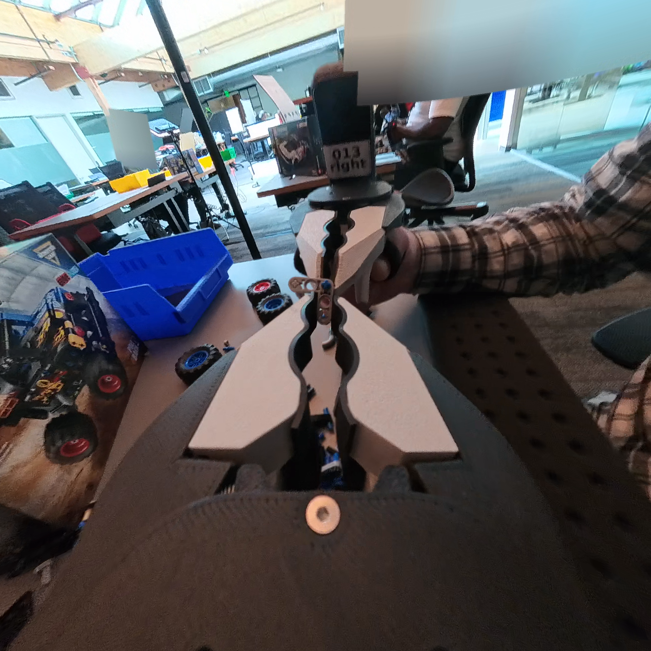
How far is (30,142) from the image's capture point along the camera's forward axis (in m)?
4.861

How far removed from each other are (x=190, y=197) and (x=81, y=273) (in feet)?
9.960

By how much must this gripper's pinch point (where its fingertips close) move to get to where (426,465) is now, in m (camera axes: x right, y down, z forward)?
(0.022, 0.047, -0.091)

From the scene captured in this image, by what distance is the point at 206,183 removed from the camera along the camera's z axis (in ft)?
9.886

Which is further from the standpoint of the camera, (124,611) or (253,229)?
(253,229)

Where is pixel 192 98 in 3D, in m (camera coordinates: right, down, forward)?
(-0.560, -0.957, 1.151)

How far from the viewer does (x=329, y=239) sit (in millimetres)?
181

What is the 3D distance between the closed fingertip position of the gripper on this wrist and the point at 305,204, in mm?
129

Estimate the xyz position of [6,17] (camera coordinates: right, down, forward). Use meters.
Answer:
(-4.806, -4.632, 4.112)

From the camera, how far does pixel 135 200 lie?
7.132 ft

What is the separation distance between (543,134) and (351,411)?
4.561m

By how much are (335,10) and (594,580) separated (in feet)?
23.914

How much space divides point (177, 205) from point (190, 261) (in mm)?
2938

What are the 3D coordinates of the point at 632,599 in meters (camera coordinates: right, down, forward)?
(0.146, 0.130, 0.130)

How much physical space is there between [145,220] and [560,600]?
356.4 cm

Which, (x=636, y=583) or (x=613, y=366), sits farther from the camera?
(x=613, y=366)

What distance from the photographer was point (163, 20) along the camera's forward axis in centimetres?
101.4

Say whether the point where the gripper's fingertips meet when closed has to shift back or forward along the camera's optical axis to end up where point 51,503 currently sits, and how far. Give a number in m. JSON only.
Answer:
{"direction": "forward", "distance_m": 0.067}

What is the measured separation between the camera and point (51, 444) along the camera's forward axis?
0.770ft

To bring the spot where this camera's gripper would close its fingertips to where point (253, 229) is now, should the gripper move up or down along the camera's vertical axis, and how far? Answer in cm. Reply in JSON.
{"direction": "up", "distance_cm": 113.3}

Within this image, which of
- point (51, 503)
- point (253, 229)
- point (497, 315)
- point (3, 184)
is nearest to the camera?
point (51, 503)

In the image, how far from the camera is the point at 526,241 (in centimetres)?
30.9

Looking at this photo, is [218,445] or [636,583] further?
[636,583]

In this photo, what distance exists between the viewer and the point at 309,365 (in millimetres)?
327

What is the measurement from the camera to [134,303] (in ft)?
1.289

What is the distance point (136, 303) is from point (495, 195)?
2900 millimetres

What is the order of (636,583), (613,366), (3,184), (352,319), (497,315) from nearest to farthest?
(352,319), (636,583), (497,315), (613,366), (3,184)
